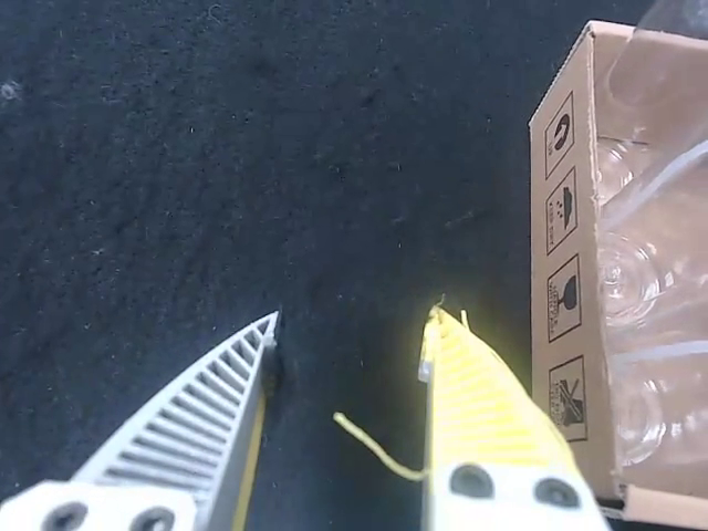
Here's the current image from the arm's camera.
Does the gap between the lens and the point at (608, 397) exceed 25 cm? No
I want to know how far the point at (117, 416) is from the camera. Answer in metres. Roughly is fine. 0.18 m
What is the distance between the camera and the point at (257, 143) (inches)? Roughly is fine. 9 in
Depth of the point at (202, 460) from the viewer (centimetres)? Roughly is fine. 9 cm
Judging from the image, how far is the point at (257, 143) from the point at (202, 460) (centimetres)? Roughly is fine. 17 cm
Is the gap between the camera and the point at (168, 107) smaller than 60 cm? Yes
